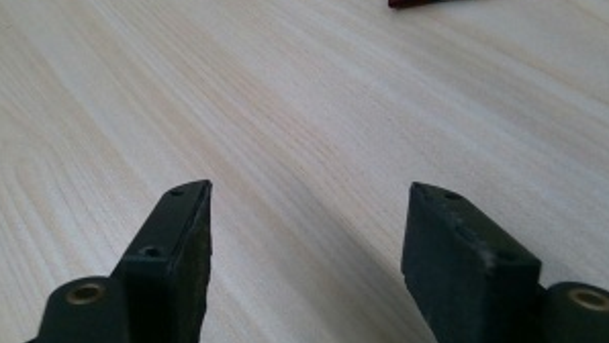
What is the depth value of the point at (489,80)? 15 centimetres, roughly.
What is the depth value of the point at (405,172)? 14 centimetres, roughly.
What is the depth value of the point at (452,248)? 8 centimetres, roughly.
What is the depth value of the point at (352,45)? 16 centimetres, roughly.
